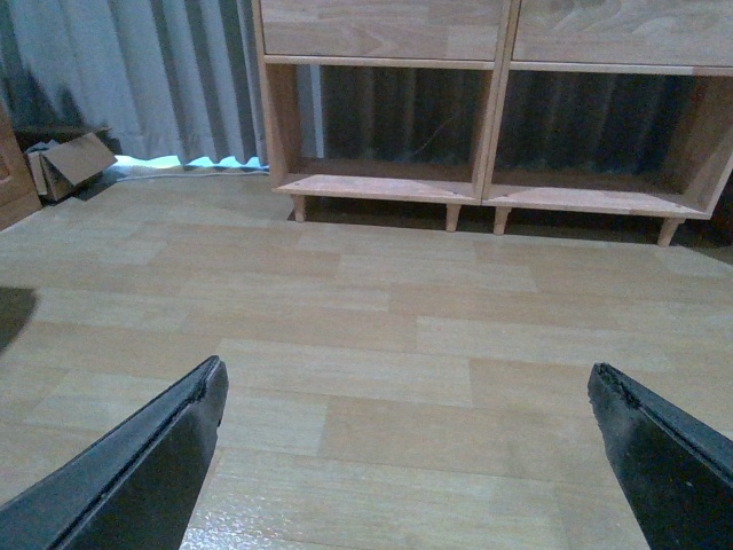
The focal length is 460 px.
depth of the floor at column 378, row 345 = 907 mm
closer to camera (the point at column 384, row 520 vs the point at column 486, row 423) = the point at column 384, row 520
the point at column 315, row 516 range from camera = 612 mm
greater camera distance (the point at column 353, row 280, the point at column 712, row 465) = the point at column 353, row 280
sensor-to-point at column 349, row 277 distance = 1118 mm
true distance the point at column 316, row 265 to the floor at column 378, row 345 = 343 mm
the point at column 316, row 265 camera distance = 1166 mm
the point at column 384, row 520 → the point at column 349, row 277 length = 610 mm
